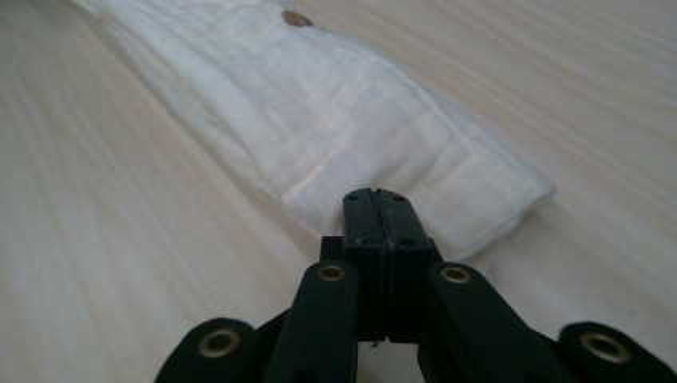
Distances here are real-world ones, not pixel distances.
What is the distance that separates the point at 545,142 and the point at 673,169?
0.04 m

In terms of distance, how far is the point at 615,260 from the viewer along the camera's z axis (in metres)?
0.12

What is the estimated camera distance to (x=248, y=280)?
0.400 ft

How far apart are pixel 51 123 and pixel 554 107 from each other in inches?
8.90

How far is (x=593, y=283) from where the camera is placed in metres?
0.11

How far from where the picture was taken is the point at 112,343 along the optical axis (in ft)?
0.38

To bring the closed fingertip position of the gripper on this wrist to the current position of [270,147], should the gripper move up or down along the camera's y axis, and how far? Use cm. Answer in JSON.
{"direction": "up", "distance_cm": 2.5}

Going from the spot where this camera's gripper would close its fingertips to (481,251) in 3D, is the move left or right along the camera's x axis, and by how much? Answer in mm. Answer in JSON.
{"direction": "right", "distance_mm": 33}

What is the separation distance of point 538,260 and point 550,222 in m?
0.01

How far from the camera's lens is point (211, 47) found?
0.17m

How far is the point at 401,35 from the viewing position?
0.17 metres

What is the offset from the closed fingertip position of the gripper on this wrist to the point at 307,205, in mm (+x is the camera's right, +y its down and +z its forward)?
(-19, -4, 1)

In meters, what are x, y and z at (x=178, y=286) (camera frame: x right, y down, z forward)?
(-0.056, 0.033, 0.123)

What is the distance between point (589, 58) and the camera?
0.16 meters

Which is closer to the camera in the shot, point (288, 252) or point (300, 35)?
point (288, 252)

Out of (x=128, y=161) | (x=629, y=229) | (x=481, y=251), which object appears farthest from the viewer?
(x=128, y=161)

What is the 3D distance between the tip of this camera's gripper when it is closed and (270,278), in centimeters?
4.0

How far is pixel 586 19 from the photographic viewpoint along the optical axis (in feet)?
0.55

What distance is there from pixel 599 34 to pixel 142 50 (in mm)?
223

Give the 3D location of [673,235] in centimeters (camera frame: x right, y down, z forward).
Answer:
(11.6, 1.5, 11.9)

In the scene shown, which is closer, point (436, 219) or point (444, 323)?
point (444, 323)

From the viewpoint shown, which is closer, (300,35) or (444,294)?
(444,294)

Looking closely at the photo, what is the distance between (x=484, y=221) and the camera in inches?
3.98

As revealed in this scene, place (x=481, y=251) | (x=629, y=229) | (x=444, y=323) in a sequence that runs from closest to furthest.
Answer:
(x=444, y=323), (x=481, y=251), (x=629, y=229)

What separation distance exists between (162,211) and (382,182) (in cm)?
8.7

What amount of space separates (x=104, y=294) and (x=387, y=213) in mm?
106

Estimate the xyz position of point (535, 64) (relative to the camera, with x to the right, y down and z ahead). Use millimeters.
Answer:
(90, -58, 156)
